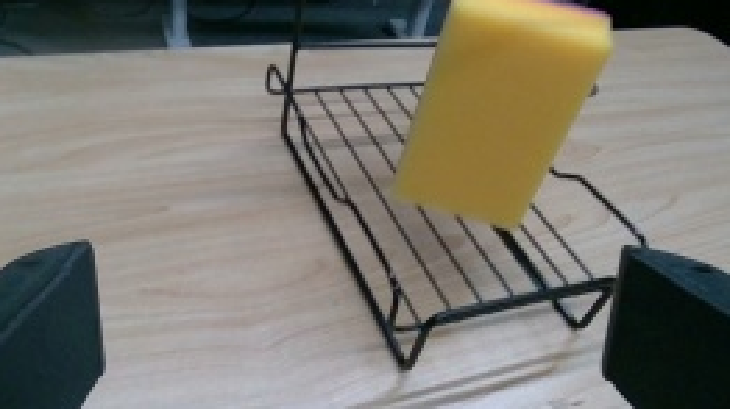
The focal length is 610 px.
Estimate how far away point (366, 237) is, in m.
0.35
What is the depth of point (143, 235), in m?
0.33
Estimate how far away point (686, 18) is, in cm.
122.5
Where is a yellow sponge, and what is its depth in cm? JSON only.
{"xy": [522, 48], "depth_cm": 25.7}
